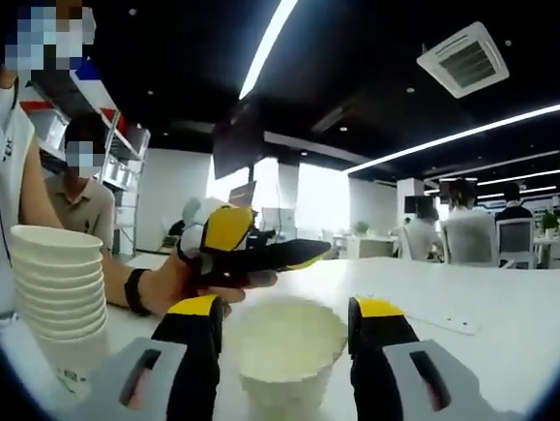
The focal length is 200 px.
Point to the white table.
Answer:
(503,319)

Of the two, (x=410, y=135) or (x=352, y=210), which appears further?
(x=352, y=210)

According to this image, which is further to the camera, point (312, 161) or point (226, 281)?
point (312, 161)

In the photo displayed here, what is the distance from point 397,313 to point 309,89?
315.8 centimetres

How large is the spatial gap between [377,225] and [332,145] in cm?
311.2

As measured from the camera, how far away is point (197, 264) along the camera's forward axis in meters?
0.212

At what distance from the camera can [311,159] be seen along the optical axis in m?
5.375

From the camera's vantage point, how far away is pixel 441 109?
2.216 metres

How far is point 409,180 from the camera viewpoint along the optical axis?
5525mm

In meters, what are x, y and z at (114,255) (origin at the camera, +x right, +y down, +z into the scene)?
(-2.912, 0.824, 2.677)

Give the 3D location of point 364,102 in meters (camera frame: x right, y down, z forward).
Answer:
(1.316, -1.689, 2.695)

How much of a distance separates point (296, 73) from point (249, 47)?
75.0cm

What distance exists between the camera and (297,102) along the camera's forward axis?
2.995m

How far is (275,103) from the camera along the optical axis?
305.9 cm

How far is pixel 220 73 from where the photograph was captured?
2.273 m

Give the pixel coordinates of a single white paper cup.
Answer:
(285, 353)

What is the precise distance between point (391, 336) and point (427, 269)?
803 mm

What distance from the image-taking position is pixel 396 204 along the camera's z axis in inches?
247.52

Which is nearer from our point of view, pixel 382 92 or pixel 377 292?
pixel 377 292
